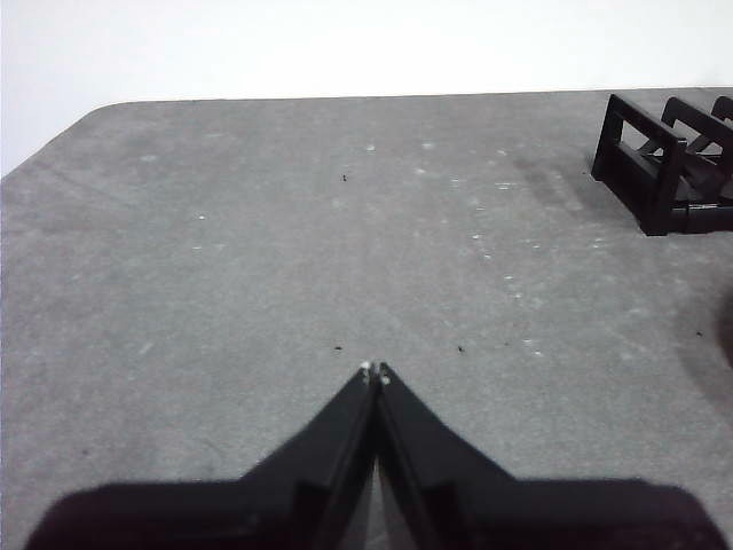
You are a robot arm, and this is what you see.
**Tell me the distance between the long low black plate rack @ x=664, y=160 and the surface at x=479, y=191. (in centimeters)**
Just about 14.9 centimeters.

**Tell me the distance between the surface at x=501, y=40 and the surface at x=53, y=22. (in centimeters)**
Just about 58.0 centimeters.

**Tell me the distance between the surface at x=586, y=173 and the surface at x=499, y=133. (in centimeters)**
Just about 12.9 centimeters.

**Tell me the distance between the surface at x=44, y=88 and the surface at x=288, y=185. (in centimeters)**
Just about 44.8 centimeters.

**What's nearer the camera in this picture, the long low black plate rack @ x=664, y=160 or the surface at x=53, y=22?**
The closer one is the long low black plate rack @ x=664, y=160.

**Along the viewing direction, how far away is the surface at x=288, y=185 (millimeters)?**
Looks like 495 millimeters.

